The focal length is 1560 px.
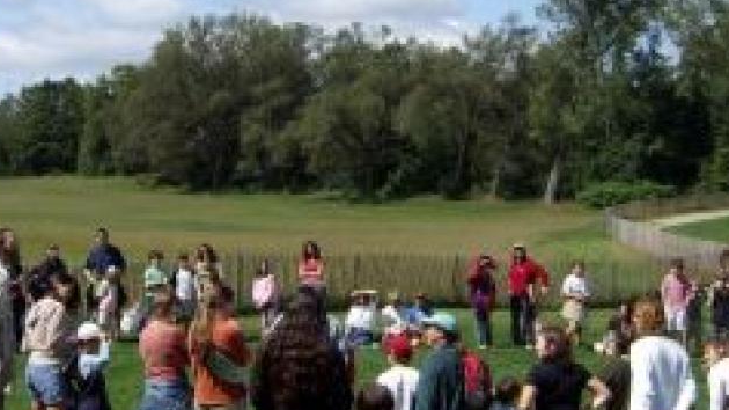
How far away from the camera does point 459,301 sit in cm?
3751

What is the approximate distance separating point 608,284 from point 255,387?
29.8 meters

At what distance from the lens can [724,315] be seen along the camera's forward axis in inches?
963

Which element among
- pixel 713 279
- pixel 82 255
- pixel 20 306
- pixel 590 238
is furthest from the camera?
pixel 590 238

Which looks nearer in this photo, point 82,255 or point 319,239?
point 82,255

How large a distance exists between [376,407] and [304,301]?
781 mm

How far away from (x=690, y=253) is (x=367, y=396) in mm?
35174

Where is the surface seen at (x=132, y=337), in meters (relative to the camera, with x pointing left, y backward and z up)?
(3.95, -26.63, -2.26)

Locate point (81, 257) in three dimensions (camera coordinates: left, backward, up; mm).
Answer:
(9436, -52026, -1754)

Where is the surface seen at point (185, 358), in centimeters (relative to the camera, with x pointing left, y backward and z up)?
(145, -1267, -124)

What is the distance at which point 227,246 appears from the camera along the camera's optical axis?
204 feet

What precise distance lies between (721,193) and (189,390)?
227 feet

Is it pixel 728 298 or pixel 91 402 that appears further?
pixel 728 298

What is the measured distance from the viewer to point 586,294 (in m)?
27.3

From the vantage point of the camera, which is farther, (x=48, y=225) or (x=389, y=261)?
(x=48, y=225)

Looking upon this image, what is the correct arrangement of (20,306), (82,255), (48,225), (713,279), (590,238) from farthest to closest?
1. (48,225)
2. (590,238)
3. (82,255)
4. (713,279)
5. (20,306)

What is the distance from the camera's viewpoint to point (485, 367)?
13.7 m

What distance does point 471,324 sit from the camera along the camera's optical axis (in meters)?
29.9

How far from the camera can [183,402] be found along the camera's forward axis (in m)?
12.7

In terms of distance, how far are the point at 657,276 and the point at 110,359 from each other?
1898 centimetres

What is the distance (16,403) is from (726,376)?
9524 millimetres

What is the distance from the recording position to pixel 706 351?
1592cm

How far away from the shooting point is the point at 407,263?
38.8 metres
